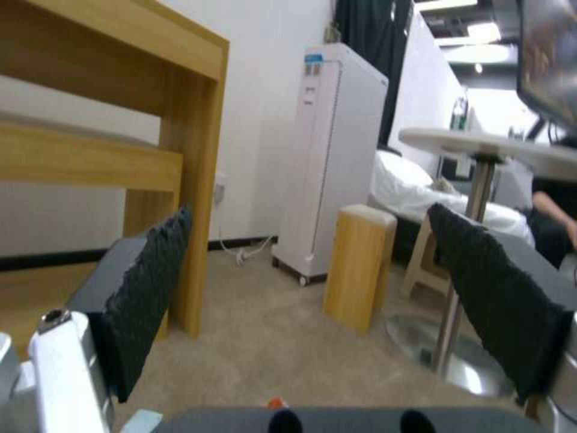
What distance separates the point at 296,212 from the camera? 1.73 metres.
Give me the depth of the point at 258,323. 1.27 metres.
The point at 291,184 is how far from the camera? 1.76 metres.
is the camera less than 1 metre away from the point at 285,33 No.
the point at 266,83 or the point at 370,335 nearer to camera The point at 370,335.
